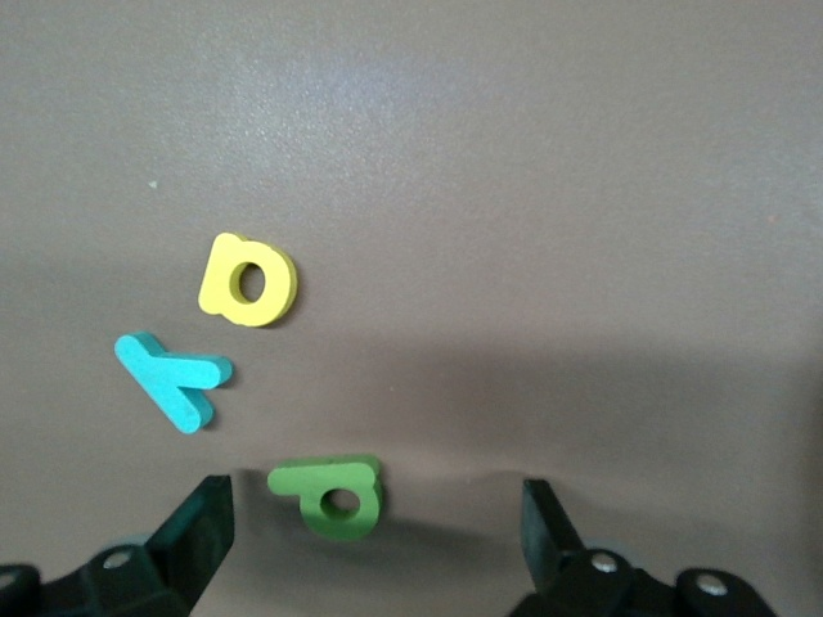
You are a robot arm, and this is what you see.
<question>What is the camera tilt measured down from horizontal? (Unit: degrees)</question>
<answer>83°</answer>
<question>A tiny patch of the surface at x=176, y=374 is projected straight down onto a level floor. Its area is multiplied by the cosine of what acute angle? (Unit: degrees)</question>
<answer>1°</answer>
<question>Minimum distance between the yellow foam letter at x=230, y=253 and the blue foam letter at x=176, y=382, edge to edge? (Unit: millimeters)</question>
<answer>12 millimetres</answer>
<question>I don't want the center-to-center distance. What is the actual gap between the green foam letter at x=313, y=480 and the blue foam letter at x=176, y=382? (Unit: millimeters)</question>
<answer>24 millimetres</answer>
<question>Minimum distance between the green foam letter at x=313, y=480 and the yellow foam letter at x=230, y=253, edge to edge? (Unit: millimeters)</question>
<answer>42 millimetres</answer>
